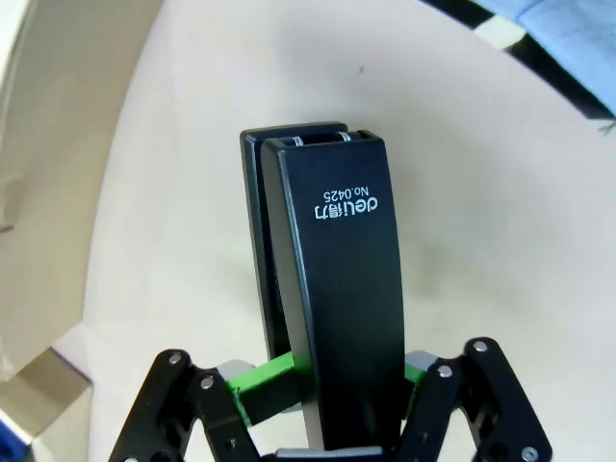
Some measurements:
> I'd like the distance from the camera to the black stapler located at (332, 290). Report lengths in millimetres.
93
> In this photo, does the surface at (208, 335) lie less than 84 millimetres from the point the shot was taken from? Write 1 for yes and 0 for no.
0
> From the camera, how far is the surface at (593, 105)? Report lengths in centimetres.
13.3
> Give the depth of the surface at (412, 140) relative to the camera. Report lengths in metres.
0.156
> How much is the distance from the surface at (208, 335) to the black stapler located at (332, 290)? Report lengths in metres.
0.138
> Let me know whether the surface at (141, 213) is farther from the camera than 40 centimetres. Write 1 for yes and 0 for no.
0
